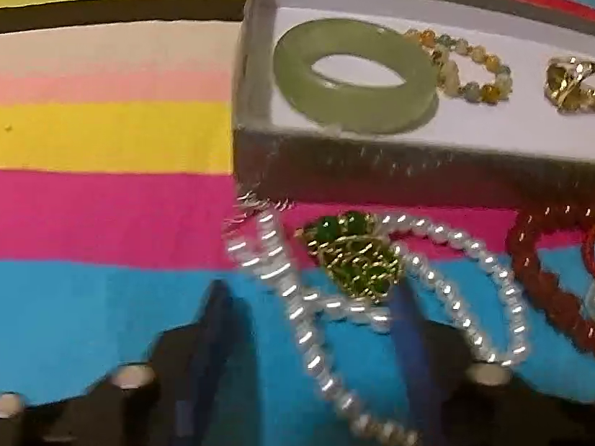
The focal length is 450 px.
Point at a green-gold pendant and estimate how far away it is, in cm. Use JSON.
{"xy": [359, 260], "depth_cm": 14.1}
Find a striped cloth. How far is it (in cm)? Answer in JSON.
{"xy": [27, 220], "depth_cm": 14.2}
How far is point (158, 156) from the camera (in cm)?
17.4
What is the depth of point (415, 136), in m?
0.20
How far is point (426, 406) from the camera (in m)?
0.08
